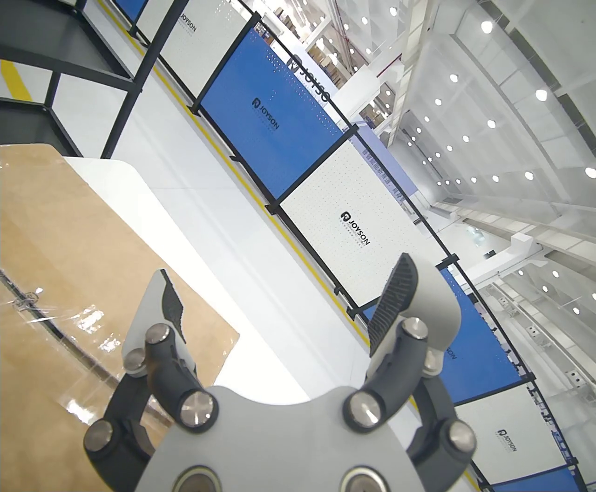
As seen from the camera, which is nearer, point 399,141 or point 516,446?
point 516,446

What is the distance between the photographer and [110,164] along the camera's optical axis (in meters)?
0.47

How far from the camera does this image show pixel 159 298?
9.8cm

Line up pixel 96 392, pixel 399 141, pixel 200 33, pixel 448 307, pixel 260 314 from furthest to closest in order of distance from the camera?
pixel 399 141 > pixel 200 33 > pixel 260 314 > pixel 96 392 > pixel 448 307

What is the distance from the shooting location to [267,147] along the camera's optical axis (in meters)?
1.98

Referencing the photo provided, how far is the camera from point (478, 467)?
7.556 ft

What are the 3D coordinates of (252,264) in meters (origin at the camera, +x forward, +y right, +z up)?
(1.634, -0.289, -0.128)

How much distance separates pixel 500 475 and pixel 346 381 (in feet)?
8.43

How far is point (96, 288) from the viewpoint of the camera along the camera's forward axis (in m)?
0.19

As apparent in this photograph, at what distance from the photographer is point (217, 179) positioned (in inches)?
77.17

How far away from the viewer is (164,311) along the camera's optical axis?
9.4cm

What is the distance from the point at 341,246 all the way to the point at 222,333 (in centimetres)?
175.6

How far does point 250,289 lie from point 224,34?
2.31 metres

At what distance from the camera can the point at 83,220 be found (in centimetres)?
21.4

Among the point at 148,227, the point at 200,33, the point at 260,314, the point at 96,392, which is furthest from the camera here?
the point at 200,33

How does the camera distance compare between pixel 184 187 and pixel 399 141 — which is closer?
pixel 184 187

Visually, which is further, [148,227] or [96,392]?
[148,227]

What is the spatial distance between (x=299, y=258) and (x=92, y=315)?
2.00 metres

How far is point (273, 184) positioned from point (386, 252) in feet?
3.77

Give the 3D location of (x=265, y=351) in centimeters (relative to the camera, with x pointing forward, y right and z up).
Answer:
(48.8, -5.8, -22.2)

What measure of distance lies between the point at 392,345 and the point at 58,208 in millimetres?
294

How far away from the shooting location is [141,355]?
0.08 metres

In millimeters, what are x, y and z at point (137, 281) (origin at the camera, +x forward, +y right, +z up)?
(222, -154, -33)
